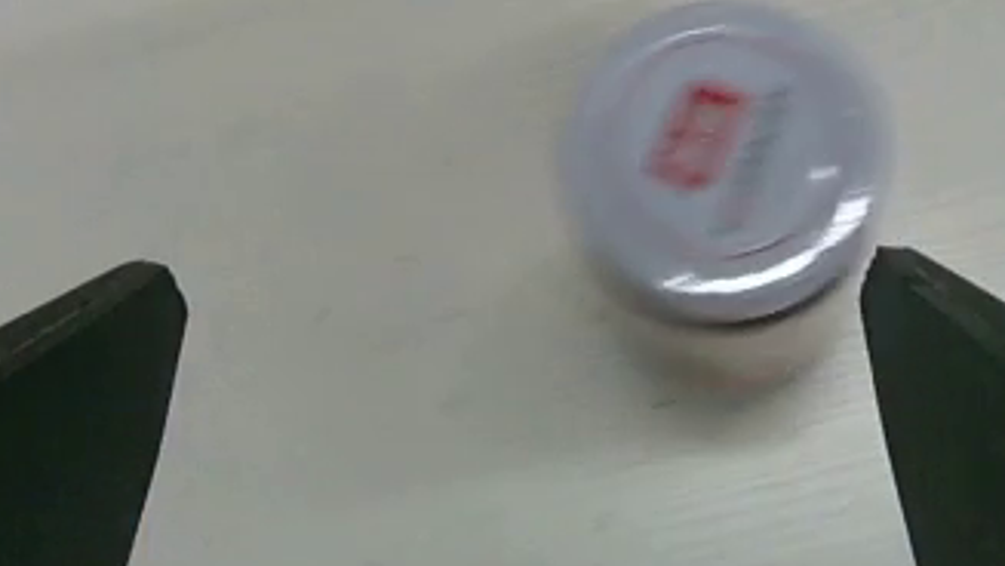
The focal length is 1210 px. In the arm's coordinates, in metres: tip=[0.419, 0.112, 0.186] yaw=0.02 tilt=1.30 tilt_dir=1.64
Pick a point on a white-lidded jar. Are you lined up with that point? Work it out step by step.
White-lidded jar: pixel (726, 149)
Where the gripper would land if lowered vertically: (655, 476)
Gap right in the picture ≈ 0.025 m
Gap up in the picture ≈ 0.046 m
Picture right, in the arm's axes = (cos(yaw), sin(yaw)) = (cos(0.02), sin(0.02)) = (1.000, 0.020)
Picture up, in the arm's axes = (-sin(yaw), cos(yaw)) = (-0.020, 1.000)
Move = gap right × picture right + gap up × picture up = 0.025 × (1.000, 0.020) + 0.046 × (-0.020, 1.000) = (0.024, 0.046) m
Goal = tip + move = (0.419, 0.112) + (0.024, 0.046) = (0.443, 0.158) m
Length of the move = √(0.024² + 0.046²) = 0.052 m
Lined up (within 0.02 m)? 0.052 ≥ 0.02, so no
